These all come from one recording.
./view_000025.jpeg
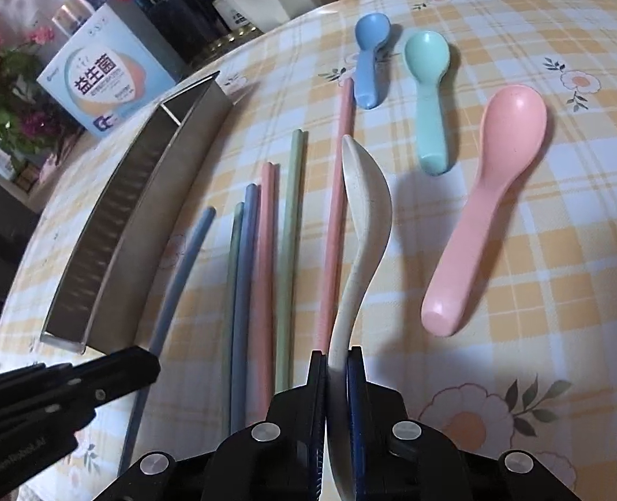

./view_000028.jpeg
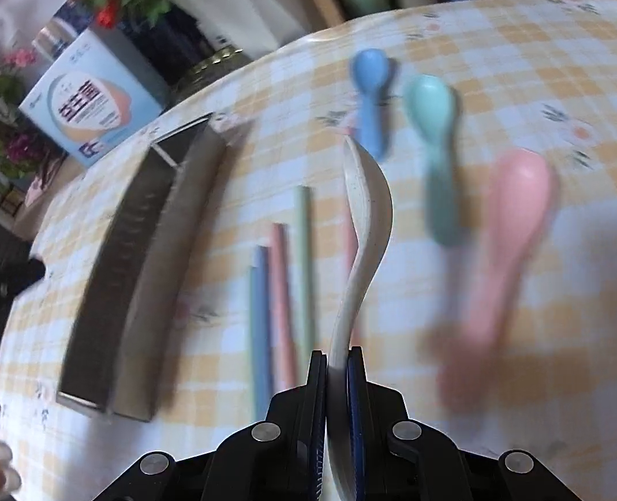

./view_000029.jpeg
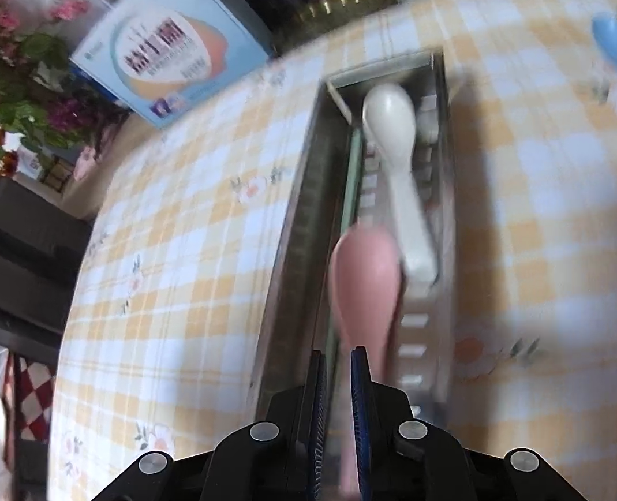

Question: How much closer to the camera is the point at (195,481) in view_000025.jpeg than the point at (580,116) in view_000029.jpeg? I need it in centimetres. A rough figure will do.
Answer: 11 cm

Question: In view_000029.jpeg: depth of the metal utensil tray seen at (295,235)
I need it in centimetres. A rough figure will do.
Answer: 20 cm

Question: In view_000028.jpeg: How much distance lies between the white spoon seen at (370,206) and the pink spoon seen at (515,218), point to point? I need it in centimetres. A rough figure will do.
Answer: 10 cm

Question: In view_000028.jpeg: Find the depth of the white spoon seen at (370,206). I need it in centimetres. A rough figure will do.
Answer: 13 cm

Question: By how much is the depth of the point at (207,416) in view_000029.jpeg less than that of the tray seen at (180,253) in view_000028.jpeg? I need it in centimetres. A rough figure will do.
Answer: 5 cm

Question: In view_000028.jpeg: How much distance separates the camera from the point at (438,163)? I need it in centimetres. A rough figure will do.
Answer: 20 cm

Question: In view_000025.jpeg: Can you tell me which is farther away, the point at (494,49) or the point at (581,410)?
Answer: the point at (494,49)

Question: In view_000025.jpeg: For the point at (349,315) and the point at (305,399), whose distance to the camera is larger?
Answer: the point at (349,315)

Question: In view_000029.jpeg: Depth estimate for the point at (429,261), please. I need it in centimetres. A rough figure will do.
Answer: 18 cm

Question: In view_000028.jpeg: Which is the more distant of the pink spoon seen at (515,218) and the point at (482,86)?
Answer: the point at (482,86)

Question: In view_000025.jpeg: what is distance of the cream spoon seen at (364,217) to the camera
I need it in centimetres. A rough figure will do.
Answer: 13 cm

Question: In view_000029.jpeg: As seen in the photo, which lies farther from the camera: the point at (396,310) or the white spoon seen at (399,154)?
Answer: the white spoon seen at (399,154)

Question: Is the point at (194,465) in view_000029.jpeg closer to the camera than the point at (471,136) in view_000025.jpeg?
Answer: yes

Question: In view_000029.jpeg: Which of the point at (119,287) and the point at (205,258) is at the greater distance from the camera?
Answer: the point at (119,287)

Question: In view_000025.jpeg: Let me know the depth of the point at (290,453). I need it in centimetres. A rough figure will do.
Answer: 7 cm

